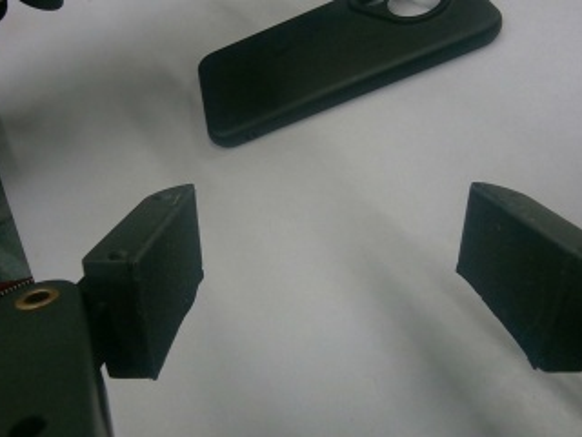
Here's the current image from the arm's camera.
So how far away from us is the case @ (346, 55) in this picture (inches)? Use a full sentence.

Looking through the camera, the case @ (346, 55) is about 8.3 inches away.

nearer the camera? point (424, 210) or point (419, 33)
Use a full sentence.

Of point (424, 210) and point (419, 33), the lower depth value goes to point (424, 210).

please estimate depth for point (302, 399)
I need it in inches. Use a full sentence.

As far as I can tell, point (302, 399) is 5.6 inches from the camera.

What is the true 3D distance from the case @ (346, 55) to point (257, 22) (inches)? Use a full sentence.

The estimated distance from point (257, 22) to the case @ (346, 55) is 3.6 inches.

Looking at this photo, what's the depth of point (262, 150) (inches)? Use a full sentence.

From where the picture was taken, point (262, 150) is about 8.3 inches away.

